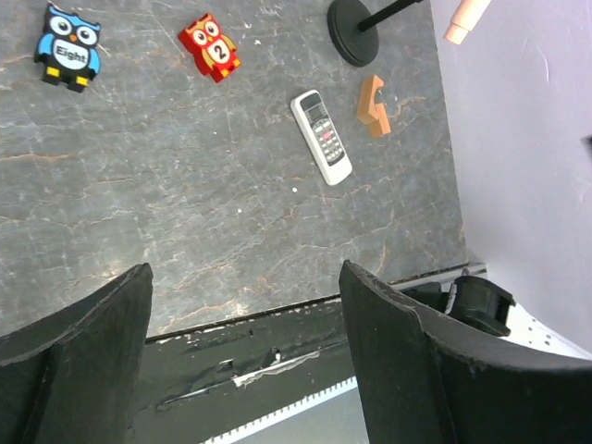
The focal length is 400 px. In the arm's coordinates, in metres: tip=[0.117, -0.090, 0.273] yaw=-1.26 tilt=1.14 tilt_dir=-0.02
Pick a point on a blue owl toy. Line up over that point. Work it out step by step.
Blue owl toy: pixel (67, 55)
Where the gripper would land: (78, 282)
Offset right in the picture ≈ -0.028 m
Offset up in the picture ≈ 0.207 m
Picture right, in the arm's axes = (cos(yaw), sin(yaw)) = (cos(-1.26), sin(-1.26)) = (0.306, -0.952)
Picture up, in the arm's axes = (-sin(yaw), cos(yaw)) = (0.952, 0.306)
Move = offset right × picture right + offset up × picture up = -0.028 × (0.306, -0.952) + 0.207 × (0.952, 0.306) = (0.188, 0.090) m
Target = tip + move = (0.117, -0.090) + (0.188, 0.090) = (0.305, 0.000) m
Distance to move = √(0.188² + 0.090²) = 0.208 m
Lined up before moving (within 0.02 m)? 0.208 ≥ 0.02, so no
